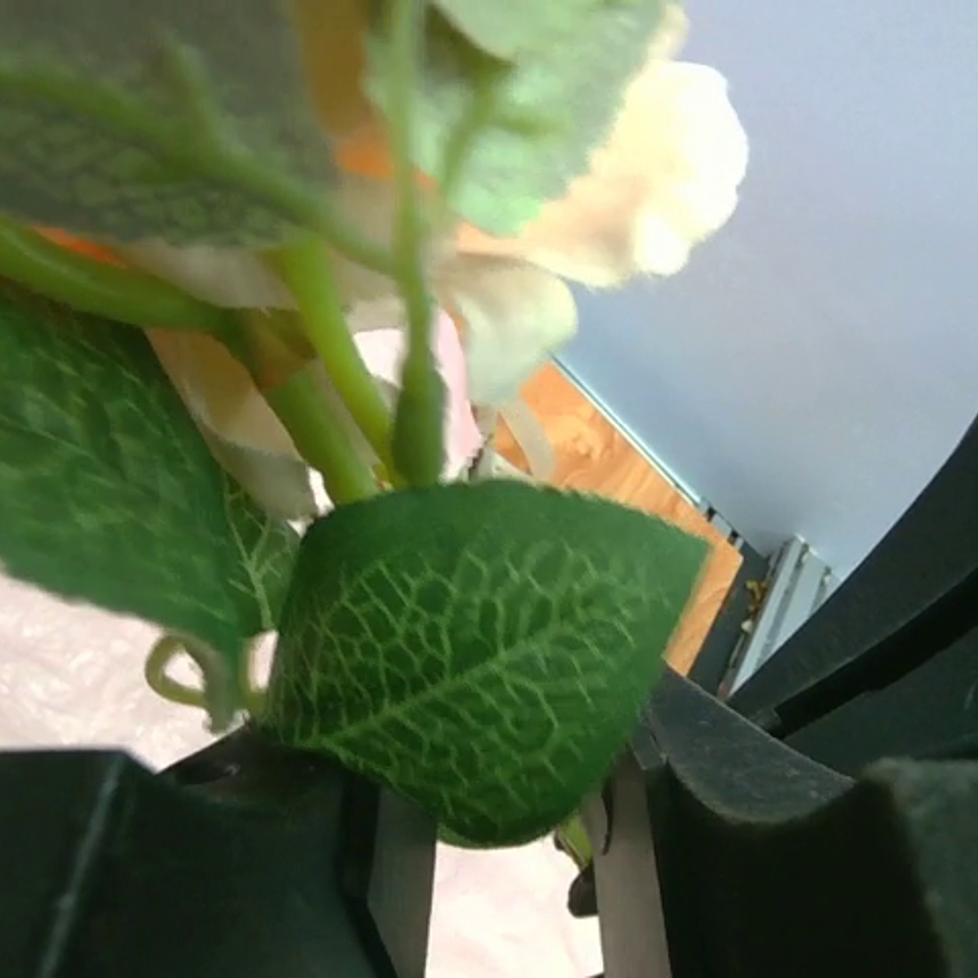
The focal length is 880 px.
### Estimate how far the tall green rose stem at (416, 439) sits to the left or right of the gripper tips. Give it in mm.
Left: 10mm.

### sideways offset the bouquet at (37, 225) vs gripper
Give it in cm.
Left: 4.2cm.

